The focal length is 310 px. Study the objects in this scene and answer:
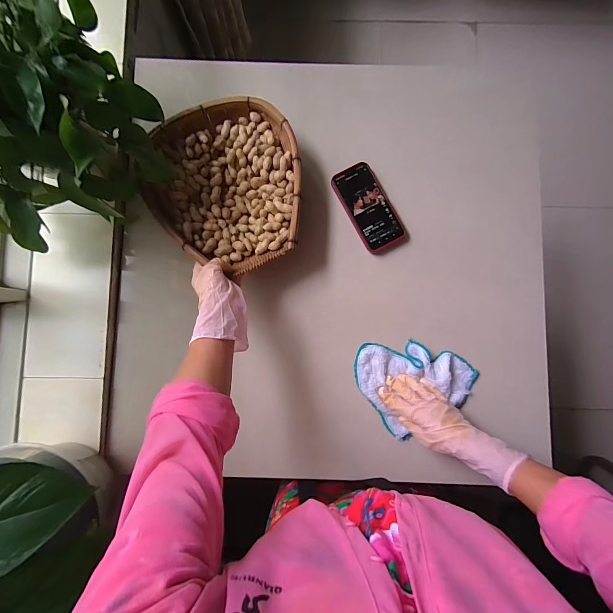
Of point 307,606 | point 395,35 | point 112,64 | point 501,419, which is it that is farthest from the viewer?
point 395,35

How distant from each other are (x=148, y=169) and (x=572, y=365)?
1.755 m

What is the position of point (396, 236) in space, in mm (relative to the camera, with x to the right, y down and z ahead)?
(168, -132, 580)

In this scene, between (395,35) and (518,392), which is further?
(395,35)

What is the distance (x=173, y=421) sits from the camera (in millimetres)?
313

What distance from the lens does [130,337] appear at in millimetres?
631

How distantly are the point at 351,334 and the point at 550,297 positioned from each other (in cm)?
142.1

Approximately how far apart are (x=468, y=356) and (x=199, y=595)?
0.552m

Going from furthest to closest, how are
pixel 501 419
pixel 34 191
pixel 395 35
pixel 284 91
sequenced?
pixel 395 35 → pixel 284 91 → pixel 501 419 → pixel 34 191

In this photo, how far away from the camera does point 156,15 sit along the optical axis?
75.1 centimetres

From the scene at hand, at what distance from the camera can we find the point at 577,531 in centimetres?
31.7

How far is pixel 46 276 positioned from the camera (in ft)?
1.918

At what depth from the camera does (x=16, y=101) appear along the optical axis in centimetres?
34.0

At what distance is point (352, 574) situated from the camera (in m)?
0.235

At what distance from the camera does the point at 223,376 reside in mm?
387

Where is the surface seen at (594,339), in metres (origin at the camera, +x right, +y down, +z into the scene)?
(1.225, 0.140, 1.319)

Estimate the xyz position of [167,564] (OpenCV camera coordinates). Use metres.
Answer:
(-0.089, 0.165, 0.199)

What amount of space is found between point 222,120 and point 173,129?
89mm

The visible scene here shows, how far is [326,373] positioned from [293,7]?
1.618 meters

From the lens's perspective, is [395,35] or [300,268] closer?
[300,268]

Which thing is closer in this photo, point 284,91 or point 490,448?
point 490,448

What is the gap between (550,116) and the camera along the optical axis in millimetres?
1466

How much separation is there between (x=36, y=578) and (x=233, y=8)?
1.294m
